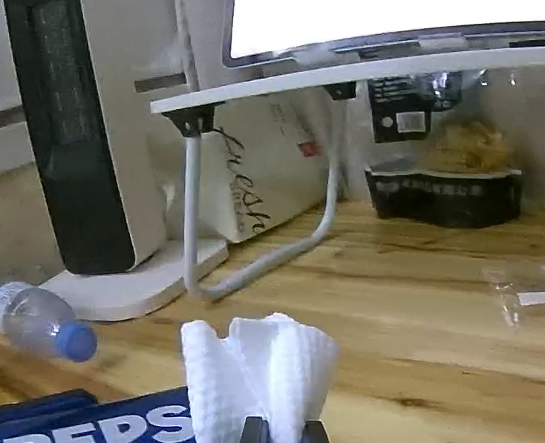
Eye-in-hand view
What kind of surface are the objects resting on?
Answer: A light wooden tabletop
What's the length of the vector from point <459, 11> to the plastic bottle at <33, 315>? [millimetres]
Answer: 428mm
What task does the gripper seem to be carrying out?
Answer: It seems to be picking up or moving a white tissue or cloth.
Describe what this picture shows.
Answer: A gripper's dark tips are at a crumpled white tissue or cloth on a cluttered desk, with a clear bottle lying on its side, a dark blue item with white lettering, a raised stand and a bag of snack-like food behind.
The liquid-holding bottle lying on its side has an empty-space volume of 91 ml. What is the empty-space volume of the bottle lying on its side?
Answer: 91 ml
